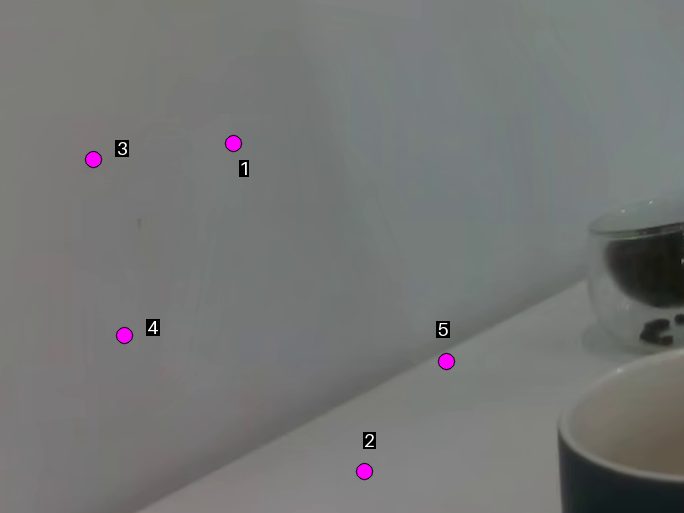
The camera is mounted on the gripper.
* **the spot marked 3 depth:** 430 mm
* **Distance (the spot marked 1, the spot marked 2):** 207 mm
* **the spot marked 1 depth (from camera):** 479 mm
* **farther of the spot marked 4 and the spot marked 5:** the spot marked 5
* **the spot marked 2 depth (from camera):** 442 mm
